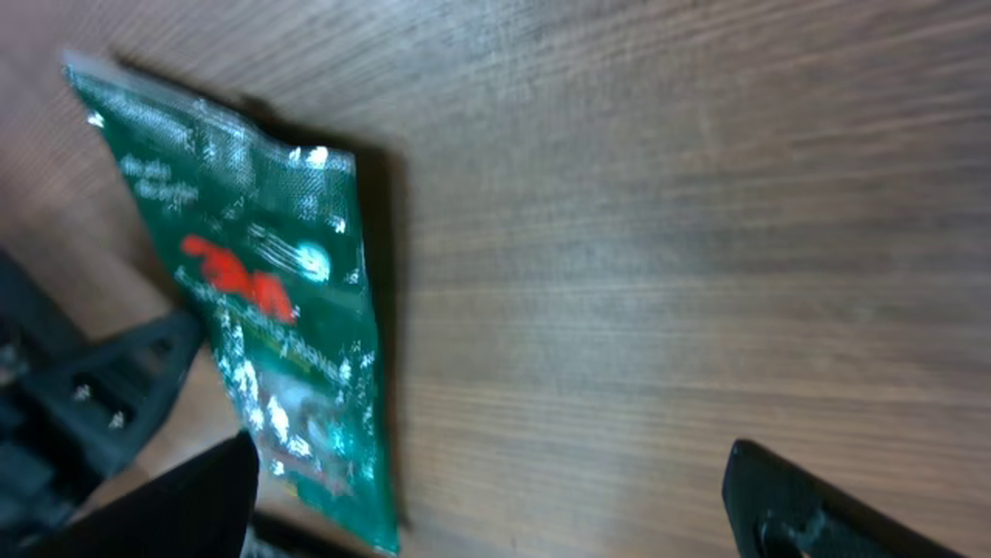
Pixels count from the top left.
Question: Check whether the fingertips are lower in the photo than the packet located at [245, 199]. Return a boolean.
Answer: True

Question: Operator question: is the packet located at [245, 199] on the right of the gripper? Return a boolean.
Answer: False

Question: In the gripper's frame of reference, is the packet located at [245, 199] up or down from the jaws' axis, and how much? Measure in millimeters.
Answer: Up 20 millimeters

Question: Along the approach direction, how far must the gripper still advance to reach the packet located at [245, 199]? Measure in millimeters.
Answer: 109 millimeters

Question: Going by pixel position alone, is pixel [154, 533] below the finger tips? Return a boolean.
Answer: True

